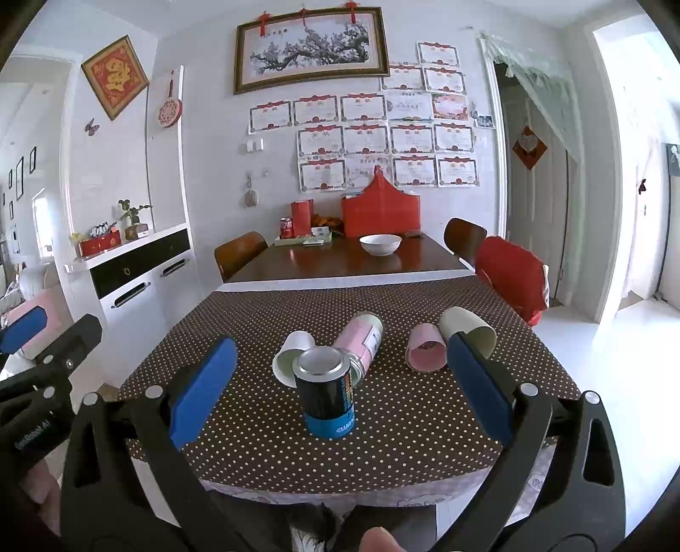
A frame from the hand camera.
- the brown polka-dot tablecloth at 404,437 z distance from camera: 0.9 ft
- deeper of the spot at 500,130 and the upright black-and-blue metal can at 327,395: The spot at 500,130
- estimated depth of the spot at 389,49: 3.9 ft
